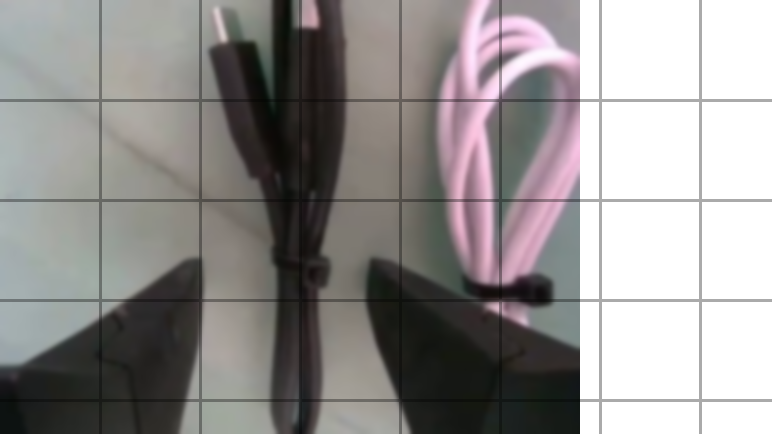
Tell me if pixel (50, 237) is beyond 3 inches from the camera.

Yes.

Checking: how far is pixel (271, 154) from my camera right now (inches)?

About 3.6 inches.

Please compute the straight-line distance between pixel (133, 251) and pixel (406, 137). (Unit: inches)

About 2.9 inches.

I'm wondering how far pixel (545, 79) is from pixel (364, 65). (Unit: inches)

About 1.6 inches.

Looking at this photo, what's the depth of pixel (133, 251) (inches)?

About 4.2 inches.

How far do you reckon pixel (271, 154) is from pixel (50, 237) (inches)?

About 2.5 inches.

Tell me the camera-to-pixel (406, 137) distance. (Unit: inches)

About 4.0 inches.

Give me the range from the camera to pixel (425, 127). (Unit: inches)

About 3.9 inches.

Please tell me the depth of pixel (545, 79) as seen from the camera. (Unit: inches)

About 3.8 inches.

